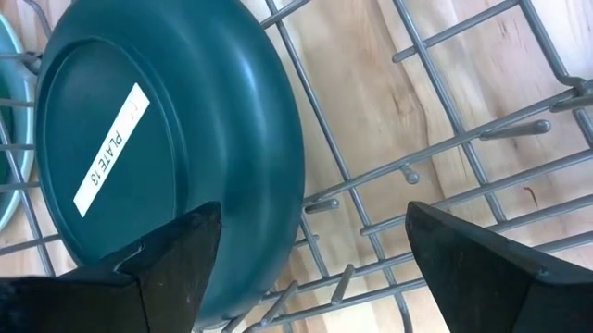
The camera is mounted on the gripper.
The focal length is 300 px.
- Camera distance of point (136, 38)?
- 11.1 centimeters or so.
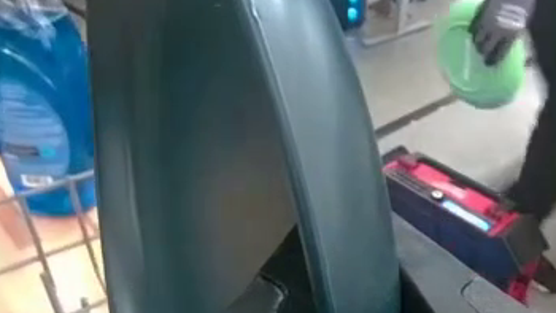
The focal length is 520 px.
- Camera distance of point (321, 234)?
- 6.6 centimeters or so.
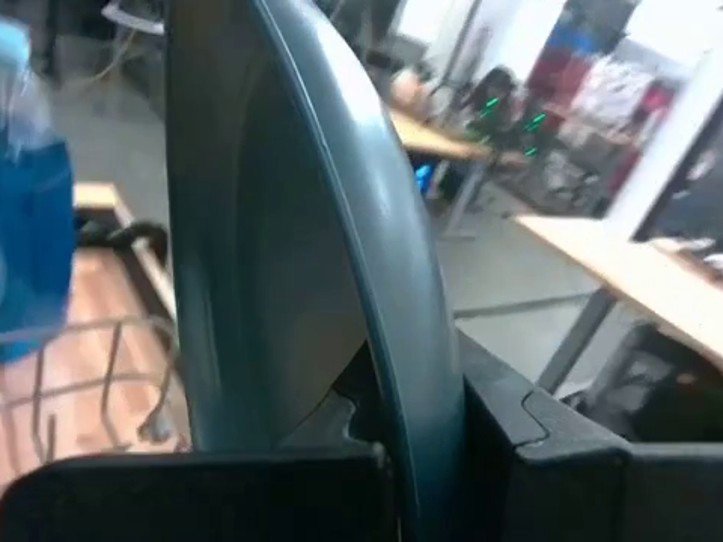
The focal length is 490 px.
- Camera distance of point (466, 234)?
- 371.6 centimeters or so.
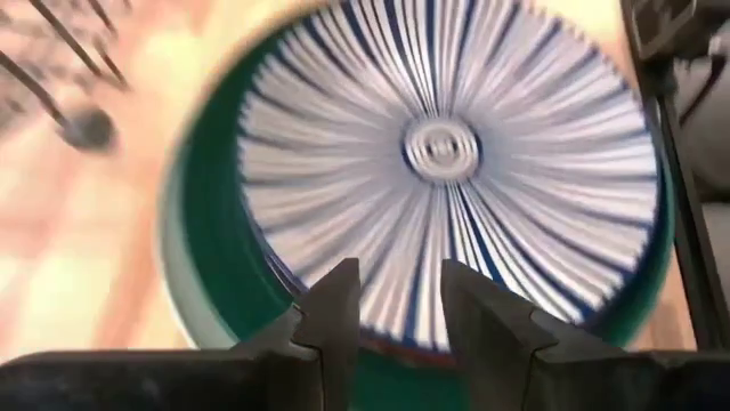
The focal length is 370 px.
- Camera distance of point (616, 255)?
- 16.1 centimeters or so.
